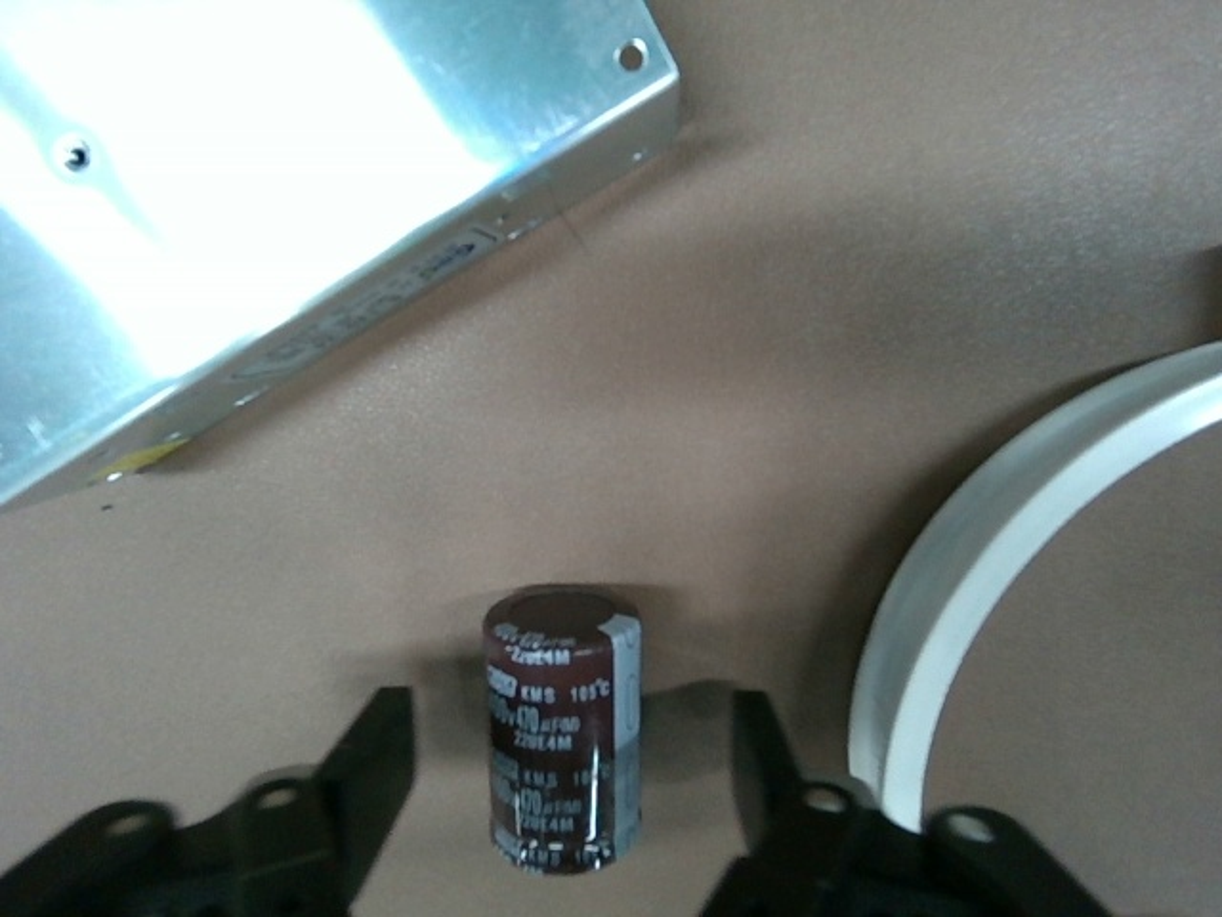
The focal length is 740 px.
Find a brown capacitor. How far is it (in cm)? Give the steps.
Pixel: (558, 707)
Opposite edges: (562, 587), (562, 874)
Span in pixels = 874 - 587 = 287 px
Physical span: about 5.2 cm
Depth = focal length * physical span / span in pixels = 740 * 5.2 / 287 = 13.4 cm
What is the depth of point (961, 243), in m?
0.136
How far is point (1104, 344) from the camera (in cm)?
13.9
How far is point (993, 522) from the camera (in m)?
0.126
